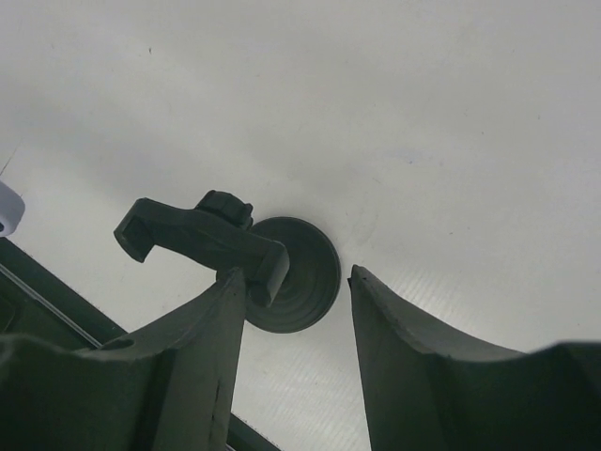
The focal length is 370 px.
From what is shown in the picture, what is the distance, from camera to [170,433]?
0.07 m

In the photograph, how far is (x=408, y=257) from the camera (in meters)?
0.35

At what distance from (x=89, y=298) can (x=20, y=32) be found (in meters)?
0.34

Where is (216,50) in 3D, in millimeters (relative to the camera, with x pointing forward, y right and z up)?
(402, -94, 199)

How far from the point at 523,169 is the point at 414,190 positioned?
10.0 cm

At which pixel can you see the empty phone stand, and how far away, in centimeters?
(203,241), 16.0 centimeters

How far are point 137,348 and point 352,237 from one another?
0.976 feet

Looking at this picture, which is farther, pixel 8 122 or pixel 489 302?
pixel 8 122

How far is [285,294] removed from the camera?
34.6cm

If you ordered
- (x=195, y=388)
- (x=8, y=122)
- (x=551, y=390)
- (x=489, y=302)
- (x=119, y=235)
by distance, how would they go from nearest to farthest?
(x=551, y=390) → (x=195, y=388) → (x=119, y=235) → (x=489, y=302) → (x=8, y=122)

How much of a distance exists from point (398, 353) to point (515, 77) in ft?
1.22

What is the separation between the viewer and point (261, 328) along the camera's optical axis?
1.158 feet

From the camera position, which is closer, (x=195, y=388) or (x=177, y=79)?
(x=195, y=388)

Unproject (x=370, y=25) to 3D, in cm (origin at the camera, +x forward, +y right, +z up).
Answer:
(37.7, 7.1, 21.2)

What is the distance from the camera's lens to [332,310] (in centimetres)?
35.2

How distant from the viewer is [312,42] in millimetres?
386

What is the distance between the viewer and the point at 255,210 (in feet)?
1.23

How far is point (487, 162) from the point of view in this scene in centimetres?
34.4
